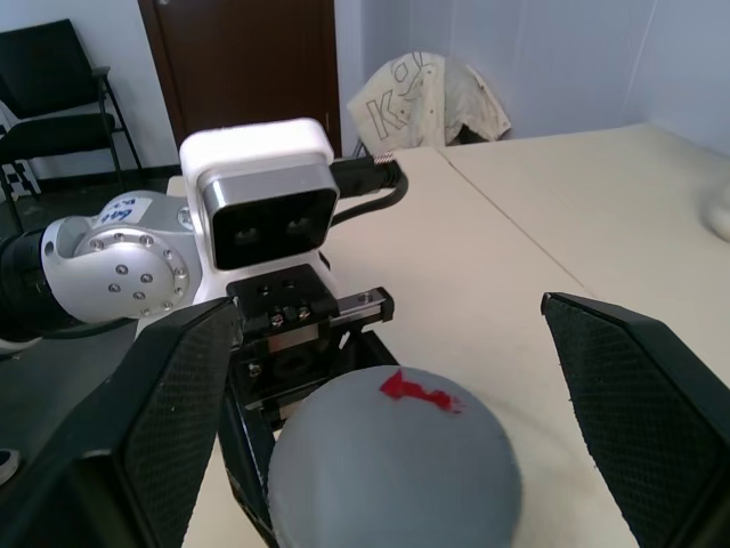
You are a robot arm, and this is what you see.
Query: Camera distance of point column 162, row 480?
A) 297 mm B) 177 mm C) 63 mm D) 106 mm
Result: C
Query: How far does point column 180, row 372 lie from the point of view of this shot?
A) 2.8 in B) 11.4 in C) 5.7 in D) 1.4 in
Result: A
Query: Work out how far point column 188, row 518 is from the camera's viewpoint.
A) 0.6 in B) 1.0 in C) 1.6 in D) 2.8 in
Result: D
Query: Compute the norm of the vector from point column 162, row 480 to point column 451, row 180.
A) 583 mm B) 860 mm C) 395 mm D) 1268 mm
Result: A
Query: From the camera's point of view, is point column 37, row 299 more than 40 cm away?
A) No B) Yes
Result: A
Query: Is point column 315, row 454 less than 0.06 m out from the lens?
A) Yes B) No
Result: B
